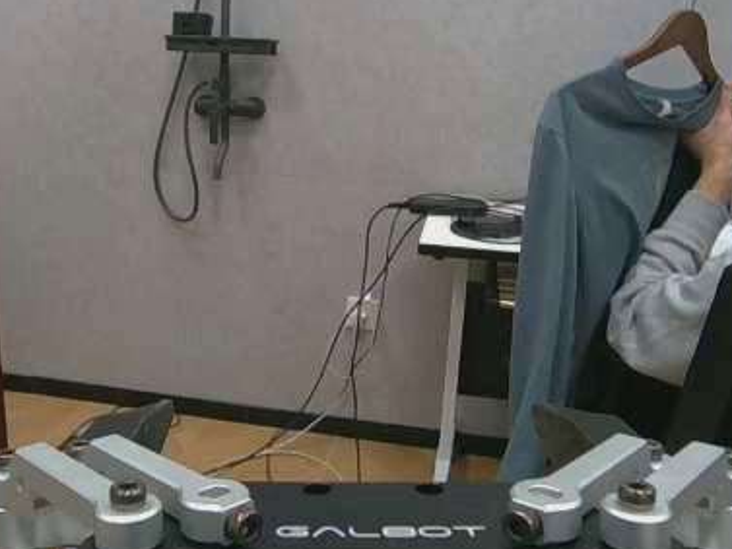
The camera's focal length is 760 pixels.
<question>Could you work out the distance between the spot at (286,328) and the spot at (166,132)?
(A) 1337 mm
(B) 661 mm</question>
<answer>(B) 661 mm</answer>
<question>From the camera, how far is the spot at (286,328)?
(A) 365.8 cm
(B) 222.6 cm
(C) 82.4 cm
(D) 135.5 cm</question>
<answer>(B) 222.6 cm</answer>
